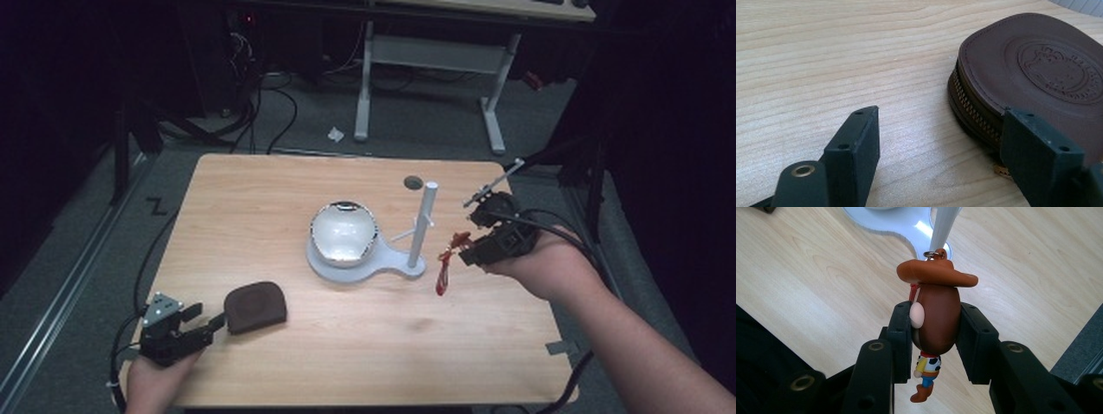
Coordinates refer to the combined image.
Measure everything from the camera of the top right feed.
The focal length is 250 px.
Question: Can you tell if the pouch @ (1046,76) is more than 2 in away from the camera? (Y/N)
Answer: Y

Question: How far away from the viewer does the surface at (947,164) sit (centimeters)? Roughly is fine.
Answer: Its depth is about 12 cm.

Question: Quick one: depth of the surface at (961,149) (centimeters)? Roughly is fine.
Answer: The surface at (961,149) sits about 13 cm away.

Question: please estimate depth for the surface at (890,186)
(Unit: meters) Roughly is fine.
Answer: 0.11 m, roughly.

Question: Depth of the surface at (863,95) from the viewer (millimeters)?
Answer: Maybe 141 mm.

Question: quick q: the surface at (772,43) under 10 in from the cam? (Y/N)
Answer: Y

